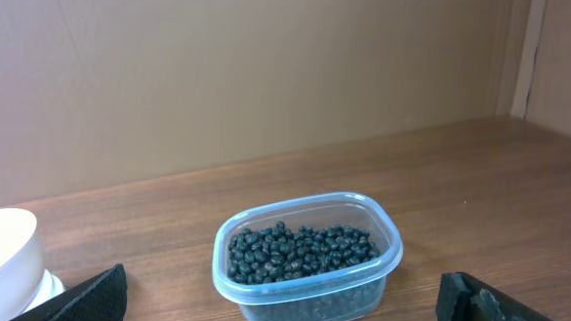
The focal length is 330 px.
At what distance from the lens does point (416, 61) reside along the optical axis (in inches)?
23.58

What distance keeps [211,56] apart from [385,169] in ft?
1.111

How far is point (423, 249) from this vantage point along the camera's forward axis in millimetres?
356

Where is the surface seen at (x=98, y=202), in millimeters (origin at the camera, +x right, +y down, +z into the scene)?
(-319, 72, 566)

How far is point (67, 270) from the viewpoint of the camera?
41.3cm

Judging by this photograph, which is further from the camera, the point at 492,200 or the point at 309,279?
the point at 492,200

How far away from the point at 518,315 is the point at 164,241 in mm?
431

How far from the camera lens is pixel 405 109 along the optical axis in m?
0.637

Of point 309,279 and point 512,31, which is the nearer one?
point 309,279

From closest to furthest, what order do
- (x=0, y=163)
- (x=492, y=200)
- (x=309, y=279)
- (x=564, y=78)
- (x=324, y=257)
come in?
1. (x=309, y=279)
2. (x=324, y=257)
3. (x=492, y=200)
4. (x=564, y=78)
5. (x=0, y=163)

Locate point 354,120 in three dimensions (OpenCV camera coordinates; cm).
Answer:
(13.1, -7.6, 63.3)

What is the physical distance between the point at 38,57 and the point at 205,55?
0.258m

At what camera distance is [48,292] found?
1.068 feet

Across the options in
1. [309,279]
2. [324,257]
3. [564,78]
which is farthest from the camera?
[564,78]

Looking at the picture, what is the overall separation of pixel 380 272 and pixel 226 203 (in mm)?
303

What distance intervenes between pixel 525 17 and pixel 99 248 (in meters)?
0.788

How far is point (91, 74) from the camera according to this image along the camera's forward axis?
54.0 centimetres

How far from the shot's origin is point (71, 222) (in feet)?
1.711

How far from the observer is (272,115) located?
60.7 centimetres

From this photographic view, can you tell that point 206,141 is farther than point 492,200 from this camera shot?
Yes

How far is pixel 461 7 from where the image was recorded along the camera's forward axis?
57.0 centimetres

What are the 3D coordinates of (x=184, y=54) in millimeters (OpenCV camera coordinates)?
(-166, -172, 545)

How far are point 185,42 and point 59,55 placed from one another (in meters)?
0.196
